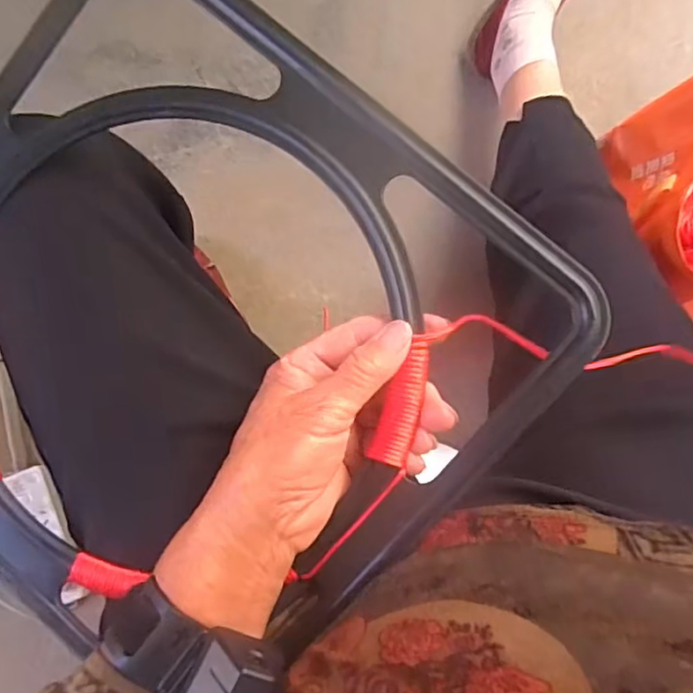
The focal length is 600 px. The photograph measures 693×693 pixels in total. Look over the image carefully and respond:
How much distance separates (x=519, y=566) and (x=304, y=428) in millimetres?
111

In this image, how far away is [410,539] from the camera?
11.65 inches

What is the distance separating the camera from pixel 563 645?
0.20 m

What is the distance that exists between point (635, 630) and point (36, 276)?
1.131ft

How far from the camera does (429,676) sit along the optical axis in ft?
0.70

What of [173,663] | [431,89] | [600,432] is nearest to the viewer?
[173,663]

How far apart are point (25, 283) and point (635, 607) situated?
346mm

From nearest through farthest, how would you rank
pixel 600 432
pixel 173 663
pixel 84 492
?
pixel 173 663 → pixel 84 492 → pixel 600 432

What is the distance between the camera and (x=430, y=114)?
2.962 ft

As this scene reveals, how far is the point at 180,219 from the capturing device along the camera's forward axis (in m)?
0.45

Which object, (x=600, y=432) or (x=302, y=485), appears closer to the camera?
(x=302, y=485)

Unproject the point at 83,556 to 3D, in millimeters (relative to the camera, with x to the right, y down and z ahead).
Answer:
(-150, 120, 323)

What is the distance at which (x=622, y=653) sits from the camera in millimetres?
195

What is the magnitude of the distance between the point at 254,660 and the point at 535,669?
10.9 cm

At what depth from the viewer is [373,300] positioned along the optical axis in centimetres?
86.4

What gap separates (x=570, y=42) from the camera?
94.1 cm

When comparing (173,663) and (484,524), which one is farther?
(484,524)

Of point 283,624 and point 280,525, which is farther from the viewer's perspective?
point 283,624

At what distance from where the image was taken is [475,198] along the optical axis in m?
0.30

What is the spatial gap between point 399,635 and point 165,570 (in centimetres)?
11.2

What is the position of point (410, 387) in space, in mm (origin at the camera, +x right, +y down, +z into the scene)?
(31, 23, 300)

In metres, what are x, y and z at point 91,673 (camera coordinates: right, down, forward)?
(-0.120, 0.154, 0.261)

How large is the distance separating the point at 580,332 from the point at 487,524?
0.331ft
